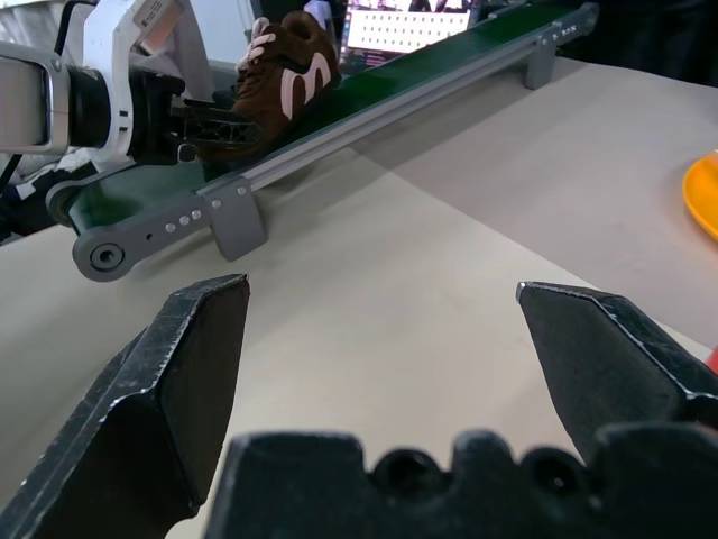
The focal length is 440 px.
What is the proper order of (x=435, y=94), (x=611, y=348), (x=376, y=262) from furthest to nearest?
(x=435, y=94) > (x=376, y=262) > (x=611, y=348)

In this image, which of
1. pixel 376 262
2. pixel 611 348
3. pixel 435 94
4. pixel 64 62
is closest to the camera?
pixel 611 348

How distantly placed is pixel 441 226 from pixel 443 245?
0.03 meters

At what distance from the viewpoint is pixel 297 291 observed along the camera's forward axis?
1.187 feet

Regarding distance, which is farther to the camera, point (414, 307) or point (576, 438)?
point (414, 307)

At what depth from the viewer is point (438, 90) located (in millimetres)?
484

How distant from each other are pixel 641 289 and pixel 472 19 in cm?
49.8

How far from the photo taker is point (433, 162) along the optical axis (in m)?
0.48

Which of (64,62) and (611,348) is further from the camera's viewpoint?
(64,62)

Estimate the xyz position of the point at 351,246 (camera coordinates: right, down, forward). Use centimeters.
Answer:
(-0.2, -1.8, 39.5)

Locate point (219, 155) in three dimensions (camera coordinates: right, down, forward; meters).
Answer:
(-0.111, -0.092, 0.366)

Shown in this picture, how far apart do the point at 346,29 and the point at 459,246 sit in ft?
2.10

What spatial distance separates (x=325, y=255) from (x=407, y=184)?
12.8 centimetres

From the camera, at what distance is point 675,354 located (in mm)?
65

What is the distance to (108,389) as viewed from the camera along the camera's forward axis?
0.196 ft

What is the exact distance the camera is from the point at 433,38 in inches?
27.26

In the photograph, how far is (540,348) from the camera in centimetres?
9.7

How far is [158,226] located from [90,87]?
0.343 ft

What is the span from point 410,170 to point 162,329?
0.44m

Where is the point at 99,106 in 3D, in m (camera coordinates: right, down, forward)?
(-0.166, -0.105, 0.286)

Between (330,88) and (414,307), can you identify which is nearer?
(414,307)

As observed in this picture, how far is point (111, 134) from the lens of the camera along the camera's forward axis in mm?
297

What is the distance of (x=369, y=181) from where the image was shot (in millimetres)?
473
